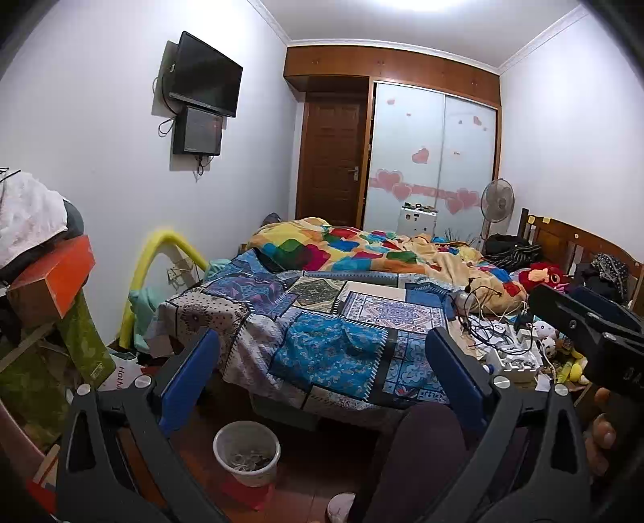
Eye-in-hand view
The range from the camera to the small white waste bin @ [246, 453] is 0.59 meters.
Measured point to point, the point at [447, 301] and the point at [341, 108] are 2.91 meters apart.
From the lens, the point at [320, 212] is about 3.29 meters away.
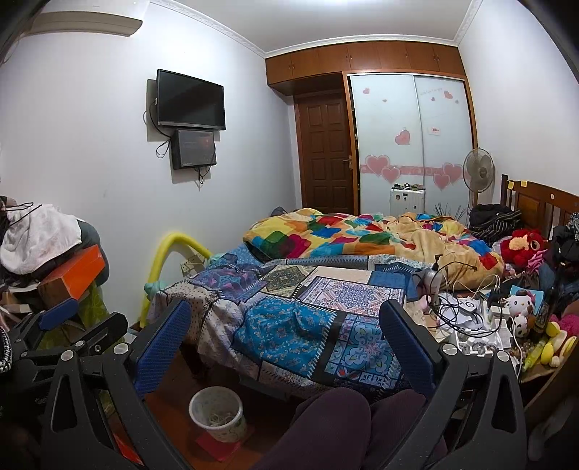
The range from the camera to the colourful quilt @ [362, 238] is 0.97 meters.
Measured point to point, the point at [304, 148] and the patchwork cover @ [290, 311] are 2.94 meters apart.
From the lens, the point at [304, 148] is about 3.10 meters away.
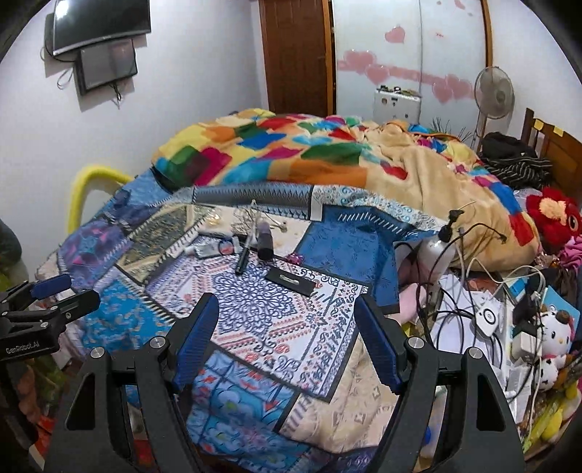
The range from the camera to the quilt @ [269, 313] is 0.28 meters.
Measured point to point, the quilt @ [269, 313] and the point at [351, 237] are 0.19 meters apart.
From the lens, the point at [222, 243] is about 0.37 meters away.
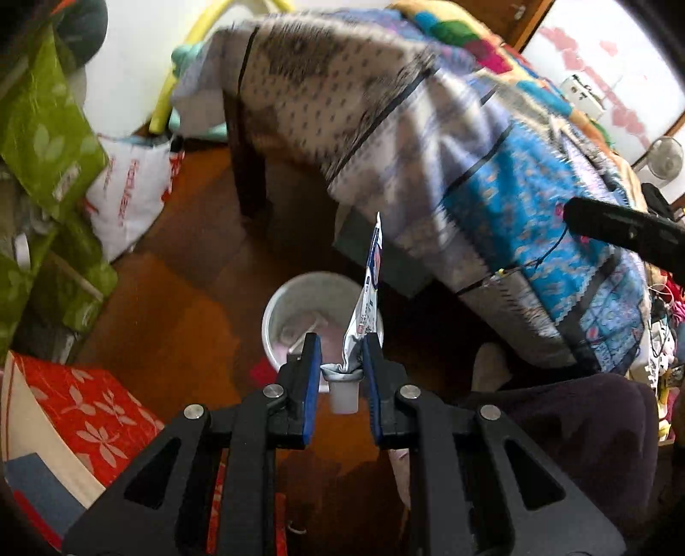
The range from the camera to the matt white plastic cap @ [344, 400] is 0.11 meters.
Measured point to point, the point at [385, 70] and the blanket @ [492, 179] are 0.16 meters apart.
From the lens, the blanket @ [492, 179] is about 0.24 meters away.
